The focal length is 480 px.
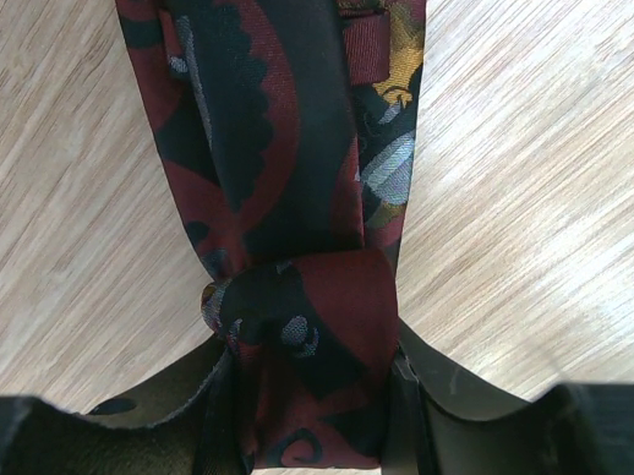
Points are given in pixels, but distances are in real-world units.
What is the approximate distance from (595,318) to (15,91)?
183mm

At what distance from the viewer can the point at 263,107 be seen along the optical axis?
10.1 cm

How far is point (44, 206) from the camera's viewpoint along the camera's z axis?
128mm

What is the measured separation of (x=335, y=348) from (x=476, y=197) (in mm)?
62

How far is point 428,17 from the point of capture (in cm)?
10.8

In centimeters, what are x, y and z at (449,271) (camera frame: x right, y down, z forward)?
(4.1, 1.0, 14.8)

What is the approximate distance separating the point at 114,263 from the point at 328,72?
84mm

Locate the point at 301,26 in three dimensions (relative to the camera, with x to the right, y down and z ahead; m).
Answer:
(-0.003, -0.041, 0.094)

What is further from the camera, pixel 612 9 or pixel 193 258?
pixel 193 258

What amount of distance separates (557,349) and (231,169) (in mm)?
133

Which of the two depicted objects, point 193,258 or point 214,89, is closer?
point 214,89

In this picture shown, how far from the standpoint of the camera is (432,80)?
4.57 inches

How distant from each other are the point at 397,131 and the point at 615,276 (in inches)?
3.67

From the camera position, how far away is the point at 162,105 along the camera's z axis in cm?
10.9

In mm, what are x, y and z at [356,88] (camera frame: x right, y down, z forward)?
(9, -33, 107)

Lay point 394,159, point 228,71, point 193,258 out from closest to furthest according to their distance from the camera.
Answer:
point 228,71, point 394,159, point 193,258

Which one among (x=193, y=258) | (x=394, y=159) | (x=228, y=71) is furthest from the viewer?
(x=193, y=258)

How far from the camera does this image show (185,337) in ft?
0.513

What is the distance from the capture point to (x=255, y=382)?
106 millimetres

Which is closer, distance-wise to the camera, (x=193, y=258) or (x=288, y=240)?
(x=288, y=240)

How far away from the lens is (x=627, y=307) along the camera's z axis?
16.0 cm

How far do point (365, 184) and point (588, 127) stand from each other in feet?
0.201

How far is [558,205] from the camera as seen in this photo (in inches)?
5.38
